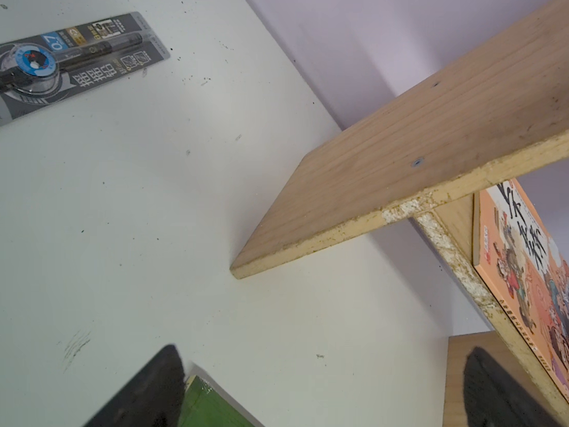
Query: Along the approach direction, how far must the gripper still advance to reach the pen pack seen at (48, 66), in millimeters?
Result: 221 millimeters
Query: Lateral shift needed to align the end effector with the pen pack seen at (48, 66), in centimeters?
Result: 22.3 centimeters to the left
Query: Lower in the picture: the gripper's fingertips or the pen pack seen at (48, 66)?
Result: the gripper's fingertips
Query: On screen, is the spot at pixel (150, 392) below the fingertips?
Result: yes
